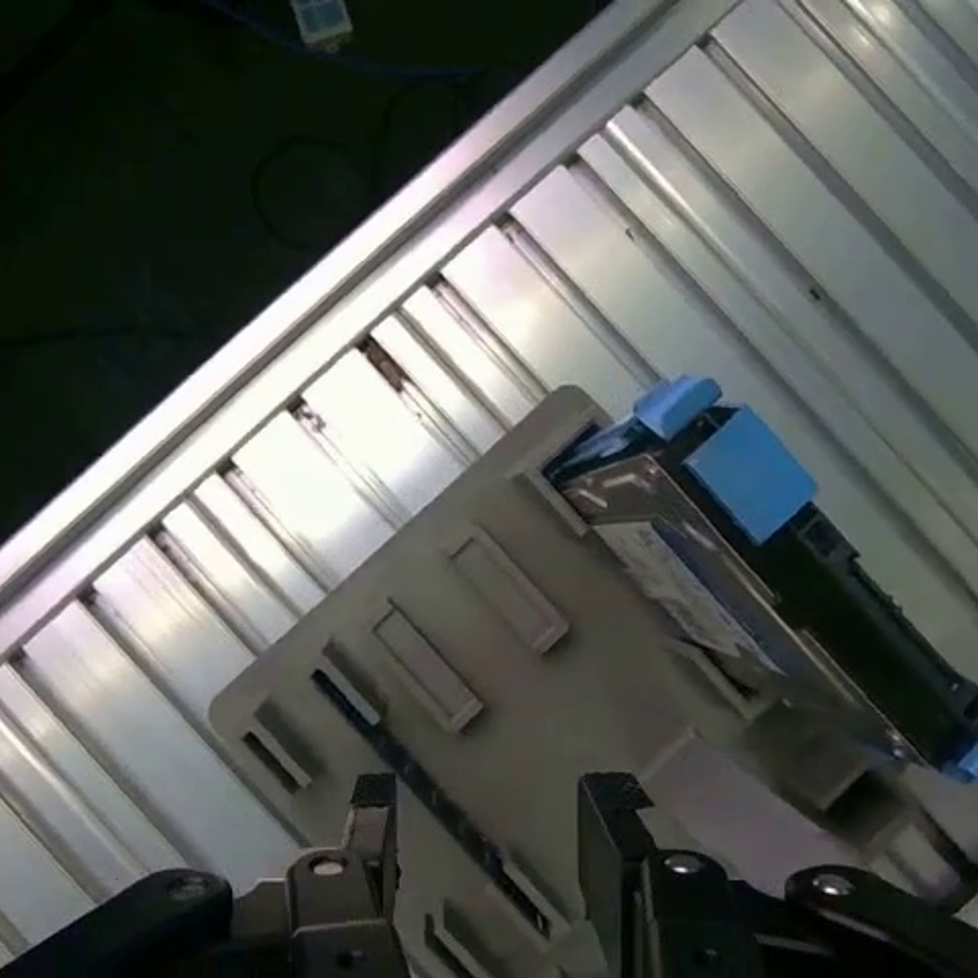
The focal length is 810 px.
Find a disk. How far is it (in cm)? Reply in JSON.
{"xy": [699, 591], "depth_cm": 24.1}
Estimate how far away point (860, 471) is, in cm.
34.6
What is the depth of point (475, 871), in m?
0.305
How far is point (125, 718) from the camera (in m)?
0.341
